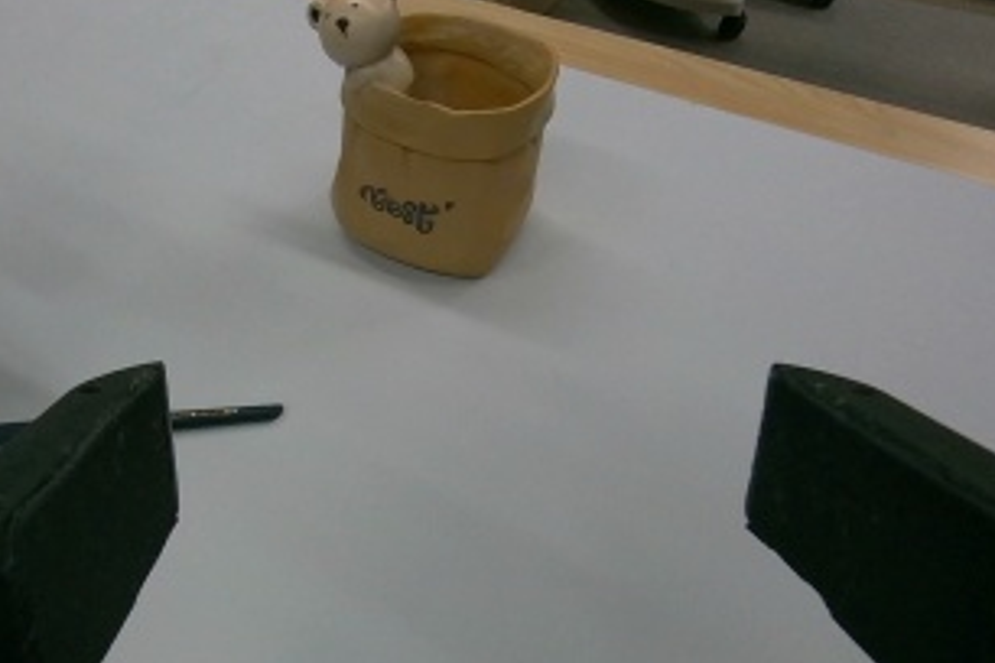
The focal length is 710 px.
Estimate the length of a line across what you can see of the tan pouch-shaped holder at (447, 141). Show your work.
Physical size ≈ 9.5 cm
Opposite edges: (383, 250), (442, 13)
Size in pixels = sqrt((442 - 383)^2 + (250 - 13)^2) = 244 px
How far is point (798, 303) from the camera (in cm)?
28.1
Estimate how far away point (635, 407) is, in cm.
24.7
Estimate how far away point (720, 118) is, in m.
0.368
